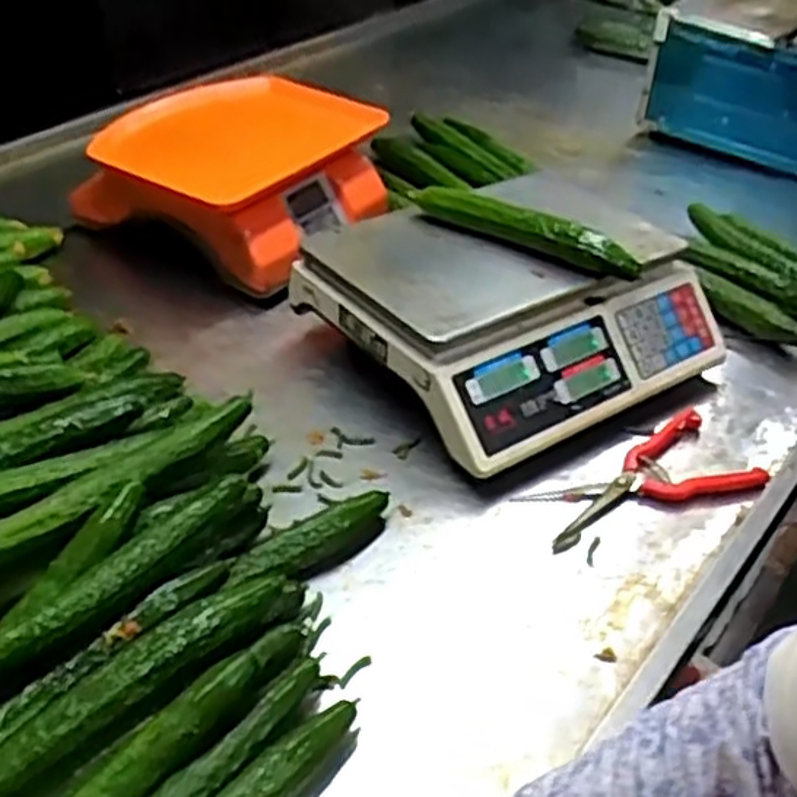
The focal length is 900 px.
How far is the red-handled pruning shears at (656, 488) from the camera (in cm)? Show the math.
Opposite edges: (551, 545), (770, 475)
True span across the view ≈ 20.4 cm
Span in the image = √((770 − 551)² + (545 − 475)²) = 230 px
Depth = focal length × true span / span in the image = 900 × 20.4 / 230 = 79.8 cm
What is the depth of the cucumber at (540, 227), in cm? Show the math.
Opposite edges: (417, 191), (641, 269)
True span across the view ≈ 22.3 cm
Span in the image = √((641 − 417)² + (269 − 191)²) = 237 px
Depth = focal length × true span / span in the image = 900 × 22.3 / 237 = 84.7 cm
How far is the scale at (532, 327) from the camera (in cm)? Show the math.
Opposite edges: (289, 280), (725, 352)
True span across the view ≈ 43.8 cm
Span in the image = √((725 − 289)² + (352 − 280)²) = 442 px
Depth = focal length × true span / span in the image = 900 × 43.8 / 442 = 89.2 cm
